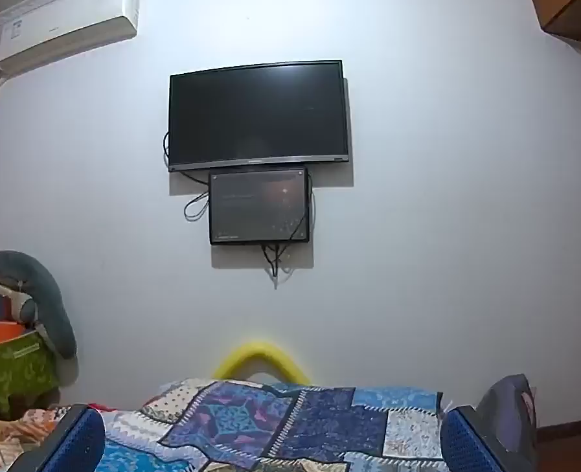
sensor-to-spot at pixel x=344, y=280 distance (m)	1.60
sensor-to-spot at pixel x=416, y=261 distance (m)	1.58
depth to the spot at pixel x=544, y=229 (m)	1.54
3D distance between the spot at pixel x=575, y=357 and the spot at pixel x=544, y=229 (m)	0.64
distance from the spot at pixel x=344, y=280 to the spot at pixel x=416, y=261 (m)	0.30
